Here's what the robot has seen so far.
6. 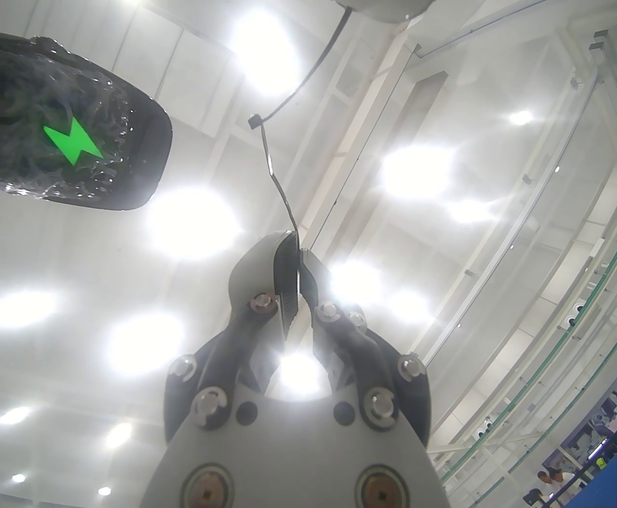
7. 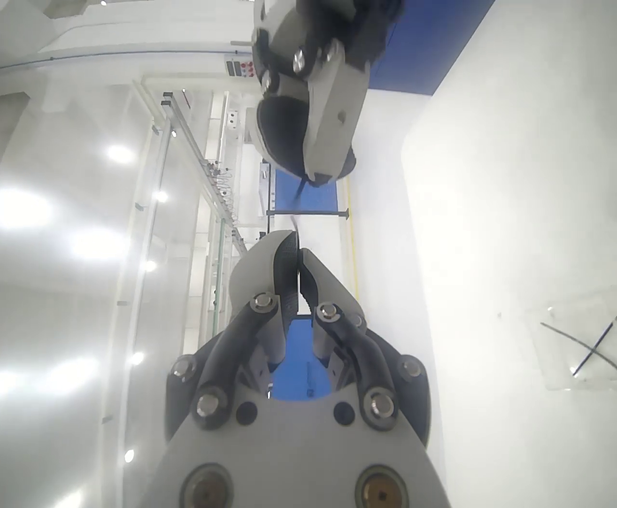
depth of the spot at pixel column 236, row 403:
0.06 m.
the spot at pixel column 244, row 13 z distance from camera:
3.33 m.
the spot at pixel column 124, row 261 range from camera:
3.73 m.
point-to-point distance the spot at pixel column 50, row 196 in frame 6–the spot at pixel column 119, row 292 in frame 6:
4.23 m.
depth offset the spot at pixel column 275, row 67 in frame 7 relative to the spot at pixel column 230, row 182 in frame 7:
-5.73 m.
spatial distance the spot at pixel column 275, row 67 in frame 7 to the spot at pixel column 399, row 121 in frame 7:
2.24 m.
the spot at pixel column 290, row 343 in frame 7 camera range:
2.79 m.
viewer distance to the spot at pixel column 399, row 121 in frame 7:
1.91 m.
